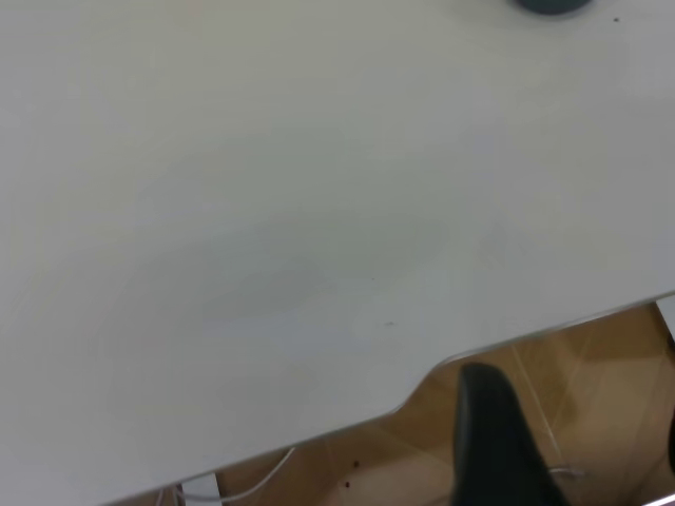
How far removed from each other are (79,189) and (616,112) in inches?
16.80

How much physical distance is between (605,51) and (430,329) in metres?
0.292

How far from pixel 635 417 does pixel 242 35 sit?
113.5cm

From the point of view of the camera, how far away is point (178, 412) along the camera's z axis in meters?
0.431

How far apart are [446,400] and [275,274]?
2.950 feet

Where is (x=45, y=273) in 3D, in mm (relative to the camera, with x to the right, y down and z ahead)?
(-215, 9, 469)

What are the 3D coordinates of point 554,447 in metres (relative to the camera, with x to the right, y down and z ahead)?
(0.415, 0.371, 1.291)

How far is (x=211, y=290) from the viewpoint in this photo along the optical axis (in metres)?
0.464

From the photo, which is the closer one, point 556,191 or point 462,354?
point 462,354

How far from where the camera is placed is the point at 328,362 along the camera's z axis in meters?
0.445

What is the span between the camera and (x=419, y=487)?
1230 millimetres

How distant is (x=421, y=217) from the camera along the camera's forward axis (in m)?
0.488

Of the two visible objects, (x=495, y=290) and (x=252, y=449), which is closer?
(x=252, y=449)

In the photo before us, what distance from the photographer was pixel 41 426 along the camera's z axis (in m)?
0.427

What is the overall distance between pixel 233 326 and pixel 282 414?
7.1cm

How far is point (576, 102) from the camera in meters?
0.530

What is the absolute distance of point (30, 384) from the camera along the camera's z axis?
0.438 m

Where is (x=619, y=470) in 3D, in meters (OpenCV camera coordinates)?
(0.538, 0.412, 1.277)

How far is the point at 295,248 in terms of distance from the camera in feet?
1.568

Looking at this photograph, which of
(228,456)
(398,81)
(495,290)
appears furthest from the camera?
(398,81)

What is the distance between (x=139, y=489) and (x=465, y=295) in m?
0.252

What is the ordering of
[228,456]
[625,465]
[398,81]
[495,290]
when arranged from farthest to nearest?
[625,465], [398,81], [495,290], [228,456]

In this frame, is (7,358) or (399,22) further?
(399,22)
